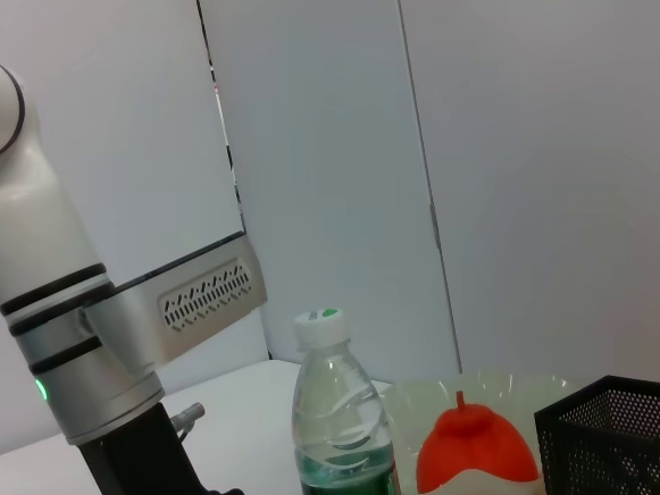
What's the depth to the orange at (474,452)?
Around 19 inches.
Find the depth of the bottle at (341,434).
16 inches or so.
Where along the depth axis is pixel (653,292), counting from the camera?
It's roughly 21 inches from the lens.
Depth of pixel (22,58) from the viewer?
33 inches, roughly.
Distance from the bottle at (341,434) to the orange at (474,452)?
Straight line: 5 inches.
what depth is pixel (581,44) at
21 inches.
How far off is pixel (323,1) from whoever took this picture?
Looks like 30 inches.
